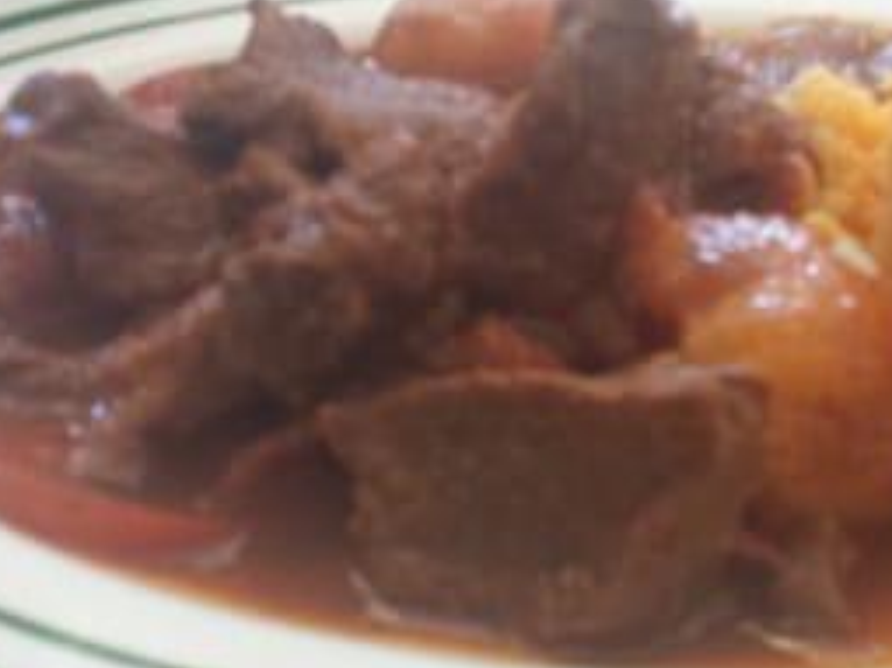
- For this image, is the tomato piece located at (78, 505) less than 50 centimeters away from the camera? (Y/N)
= Y
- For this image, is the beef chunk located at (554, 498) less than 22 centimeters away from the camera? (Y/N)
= N
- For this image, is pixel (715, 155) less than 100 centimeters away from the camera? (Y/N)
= Y
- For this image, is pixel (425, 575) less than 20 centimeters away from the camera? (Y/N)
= N
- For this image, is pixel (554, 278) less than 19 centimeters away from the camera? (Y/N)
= N
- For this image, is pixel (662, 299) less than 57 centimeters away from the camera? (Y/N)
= Y
